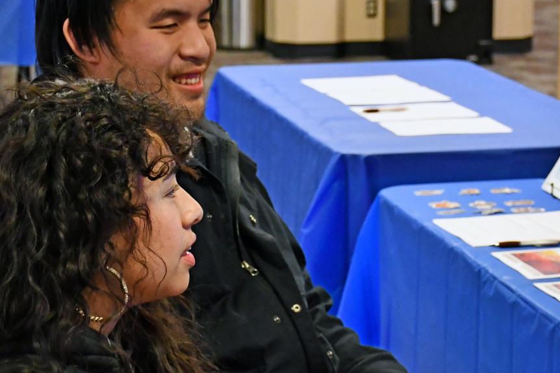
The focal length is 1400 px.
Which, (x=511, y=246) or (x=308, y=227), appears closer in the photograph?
(x=511, y=246)

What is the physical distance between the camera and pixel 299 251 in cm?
219

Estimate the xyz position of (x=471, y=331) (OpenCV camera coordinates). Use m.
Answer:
(0.33, 0.25, 2.37)

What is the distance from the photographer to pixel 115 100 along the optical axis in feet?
4.51

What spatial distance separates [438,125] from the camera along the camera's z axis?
3.43 metres

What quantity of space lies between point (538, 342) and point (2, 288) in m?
1.06

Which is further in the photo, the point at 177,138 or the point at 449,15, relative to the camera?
the point at 449,15

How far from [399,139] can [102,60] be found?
1364 millimetres

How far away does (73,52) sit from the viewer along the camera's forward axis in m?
2.01

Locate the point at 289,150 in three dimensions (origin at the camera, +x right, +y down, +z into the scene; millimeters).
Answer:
(25, -92, 3630)

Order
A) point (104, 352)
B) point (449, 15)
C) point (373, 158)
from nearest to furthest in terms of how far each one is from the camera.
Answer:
point (104, 352)
point (373, 158)
point (449, 15)

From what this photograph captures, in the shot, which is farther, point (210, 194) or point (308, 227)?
point (308, 227)

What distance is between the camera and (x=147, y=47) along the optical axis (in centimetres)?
200

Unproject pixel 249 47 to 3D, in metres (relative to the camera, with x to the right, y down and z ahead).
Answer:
(-0.20, -0.91, 9.33)

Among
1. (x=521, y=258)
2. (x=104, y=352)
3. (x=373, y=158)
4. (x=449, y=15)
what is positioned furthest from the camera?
(x=449, y=15)

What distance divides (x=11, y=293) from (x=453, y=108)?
2.50m

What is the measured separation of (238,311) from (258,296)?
37 millimetres

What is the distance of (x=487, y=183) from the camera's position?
9.69ft

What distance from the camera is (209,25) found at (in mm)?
2115

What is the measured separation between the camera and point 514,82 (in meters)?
4.10

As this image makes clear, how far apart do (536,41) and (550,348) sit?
778cm

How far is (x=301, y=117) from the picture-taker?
3623mm

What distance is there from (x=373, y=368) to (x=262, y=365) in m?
0.27
